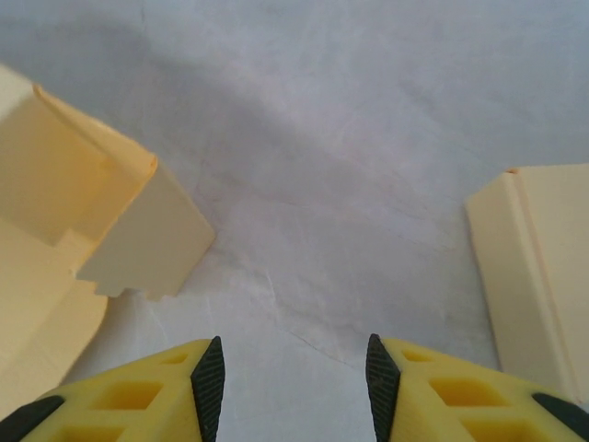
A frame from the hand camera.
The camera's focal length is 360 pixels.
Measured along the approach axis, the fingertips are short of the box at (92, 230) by 0.11 metres.
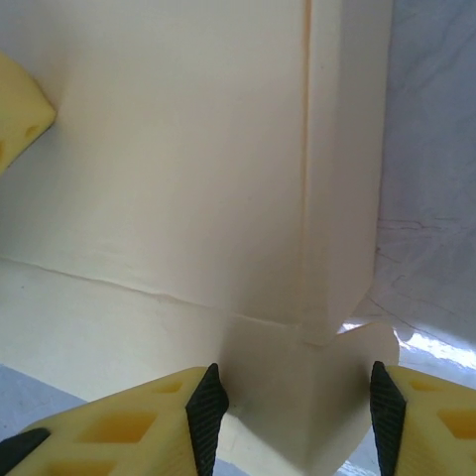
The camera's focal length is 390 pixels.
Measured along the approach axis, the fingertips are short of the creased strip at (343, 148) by 0.01 metres.
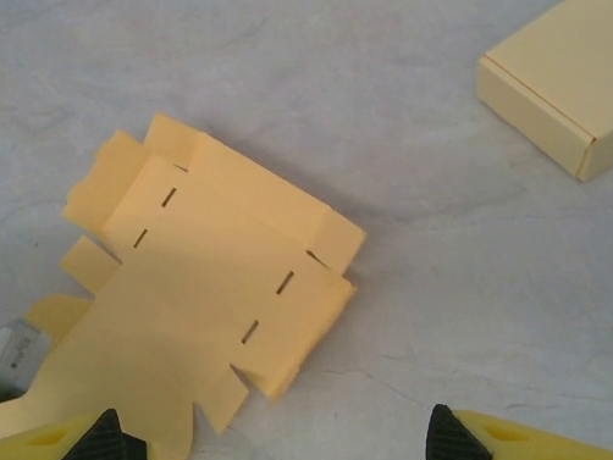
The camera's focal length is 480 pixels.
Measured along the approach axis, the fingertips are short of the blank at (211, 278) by 0.27 metres.
